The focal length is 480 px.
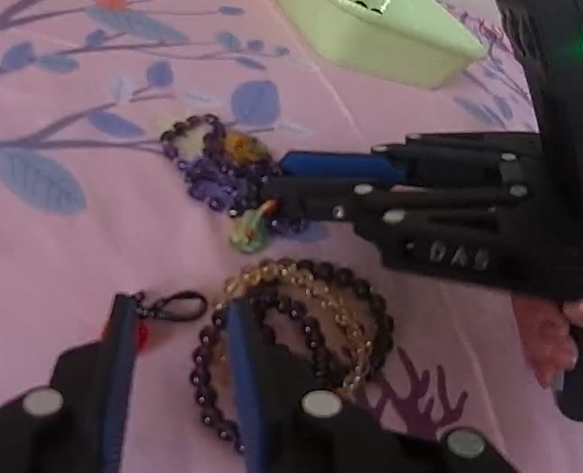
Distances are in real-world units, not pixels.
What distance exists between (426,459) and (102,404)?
57 mm

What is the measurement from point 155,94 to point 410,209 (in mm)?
145

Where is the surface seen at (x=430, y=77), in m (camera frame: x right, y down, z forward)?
(0.123, -0.130, 0.383)

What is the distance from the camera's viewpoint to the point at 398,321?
0.22m

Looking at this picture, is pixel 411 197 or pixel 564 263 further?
pixel 411 197

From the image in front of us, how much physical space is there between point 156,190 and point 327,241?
8.2 centimetres

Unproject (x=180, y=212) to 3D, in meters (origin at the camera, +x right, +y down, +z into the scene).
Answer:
(-0.046, -0.010, 0.197)

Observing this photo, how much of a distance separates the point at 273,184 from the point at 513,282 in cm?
10.9

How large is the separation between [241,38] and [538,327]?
25.9 cm

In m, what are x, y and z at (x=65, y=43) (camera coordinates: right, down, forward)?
(-0.123, -0.109, 0.232)

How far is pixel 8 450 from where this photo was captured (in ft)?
0.19

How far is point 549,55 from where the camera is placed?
127 millimetres

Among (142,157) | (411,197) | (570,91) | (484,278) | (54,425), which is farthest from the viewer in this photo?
(142,157)

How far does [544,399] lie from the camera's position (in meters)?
0.23

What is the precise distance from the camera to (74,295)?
0.15 m

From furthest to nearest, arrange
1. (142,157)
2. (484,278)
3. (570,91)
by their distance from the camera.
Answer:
(142,157), (484,278), (570,91)

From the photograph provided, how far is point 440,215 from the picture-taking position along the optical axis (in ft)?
0.54

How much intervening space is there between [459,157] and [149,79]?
0.543 ft

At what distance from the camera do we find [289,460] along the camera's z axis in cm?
7.3

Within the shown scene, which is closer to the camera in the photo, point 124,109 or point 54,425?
point 54,425

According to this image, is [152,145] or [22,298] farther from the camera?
[152,145]

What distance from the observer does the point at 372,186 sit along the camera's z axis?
0.646 feet

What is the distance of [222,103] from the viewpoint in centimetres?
25.5
